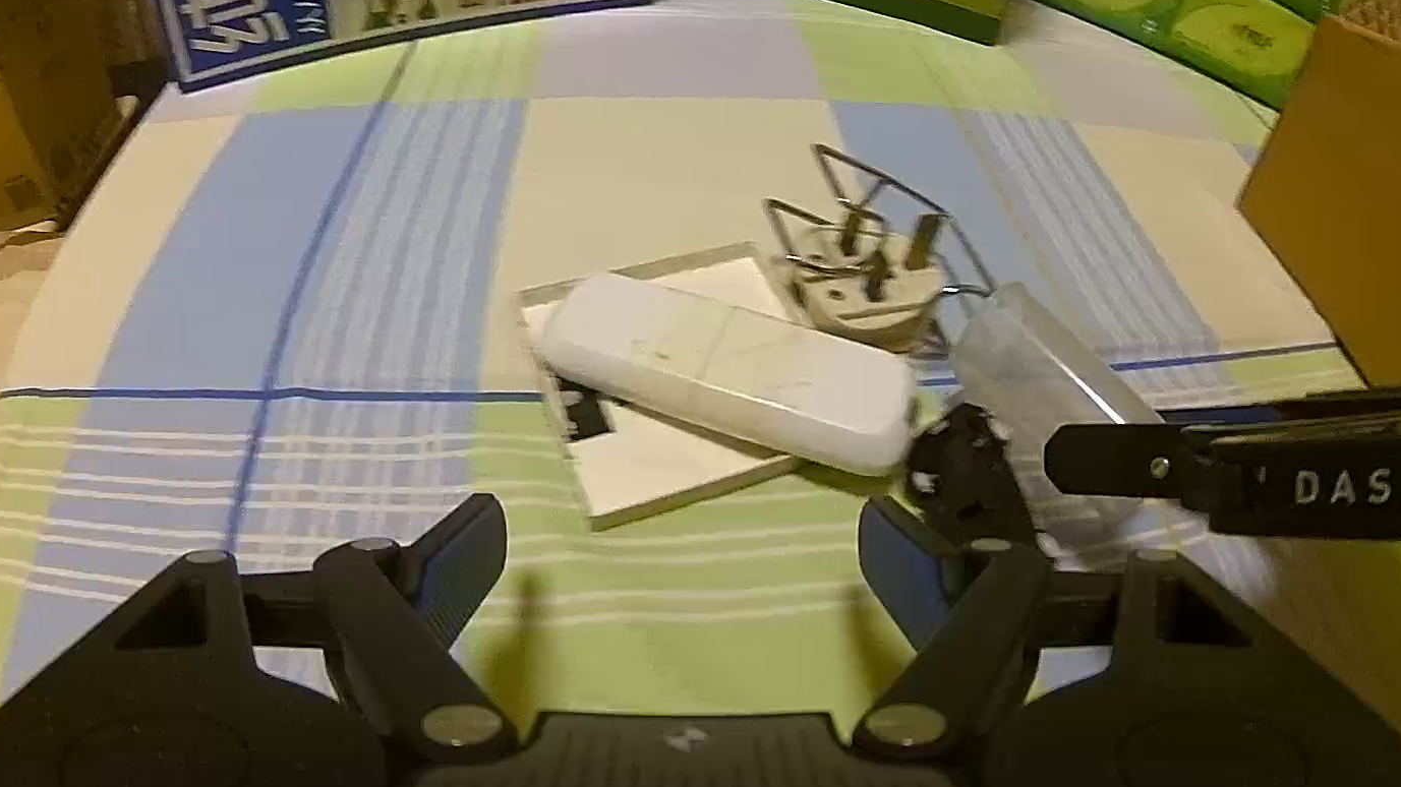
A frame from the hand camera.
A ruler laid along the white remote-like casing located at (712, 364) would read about 109 mm.
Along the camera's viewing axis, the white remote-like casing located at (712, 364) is 214 mm out.
